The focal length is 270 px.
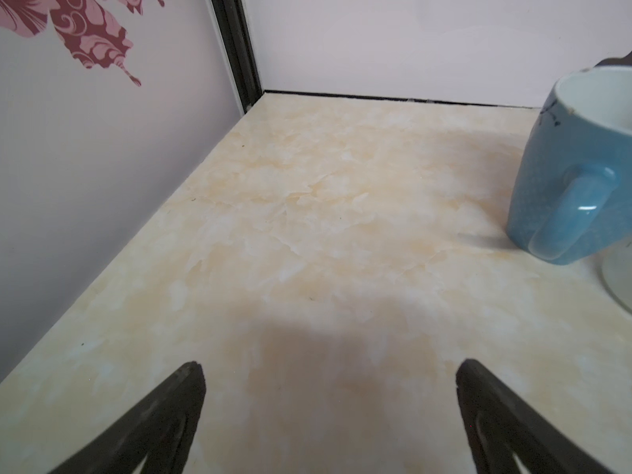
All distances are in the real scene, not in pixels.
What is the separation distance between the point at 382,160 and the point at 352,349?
19.1 centimetres

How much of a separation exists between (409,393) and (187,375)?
12.1cm

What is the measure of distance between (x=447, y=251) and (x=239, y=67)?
0.394m

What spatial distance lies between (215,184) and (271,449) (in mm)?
227

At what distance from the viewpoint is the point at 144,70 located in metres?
0.293

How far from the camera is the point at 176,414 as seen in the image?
0.088 m

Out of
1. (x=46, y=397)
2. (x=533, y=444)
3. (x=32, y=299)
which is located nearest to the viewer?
(x=533, y=444)

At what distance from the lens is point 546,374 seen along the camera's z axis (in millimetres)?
151

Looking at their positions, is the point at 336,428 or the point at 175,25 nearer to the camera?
the point at 336,428

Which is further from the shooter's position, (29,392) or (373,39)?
(373,39)

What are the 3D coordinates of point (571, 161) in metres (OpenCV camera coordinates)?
(0.137, -0.038, 0.135)

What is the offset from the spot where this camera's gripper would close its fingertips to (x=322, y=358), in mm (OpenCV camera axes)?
(0, 24, 73)

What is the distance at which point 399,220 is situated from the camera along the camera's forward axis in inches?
9.06

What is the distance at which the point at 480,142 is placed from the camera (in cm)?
28.8

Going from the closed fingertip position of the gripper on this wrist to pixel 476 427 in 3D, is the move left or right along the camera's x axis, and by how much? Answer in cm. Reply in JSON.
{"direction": "right", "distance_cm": 4.5}

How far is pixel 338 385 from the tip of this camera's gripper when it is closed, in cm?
7.2

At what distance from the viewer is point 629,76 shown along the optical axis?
0.146 meters

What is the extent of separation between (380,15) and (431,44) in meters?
0.076

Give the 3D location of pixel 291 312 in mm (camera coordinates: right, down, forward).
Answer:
(-17, 49, 190)

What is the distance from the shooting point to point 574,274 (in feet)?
0.606

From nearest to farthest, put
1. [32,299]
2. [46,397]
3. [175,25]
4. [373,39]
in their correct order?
[46,397] → [32,299] → [175,25] → [373,39]

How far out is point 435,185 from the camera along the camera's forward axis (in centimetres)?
25.3

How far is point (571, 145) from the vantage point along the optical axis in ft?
0.435

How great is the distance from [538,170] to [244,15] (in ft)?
1.349

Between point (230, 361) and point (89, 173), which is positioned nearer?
point (230, 361)

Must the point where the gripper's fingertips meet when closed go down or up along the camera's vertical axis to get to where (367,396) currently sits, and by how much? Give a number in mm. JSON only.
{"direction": "down", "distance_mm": 39}

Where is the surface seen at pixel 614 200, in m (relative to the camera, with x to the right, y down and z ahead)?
(0.155, -0.018, 0.130)
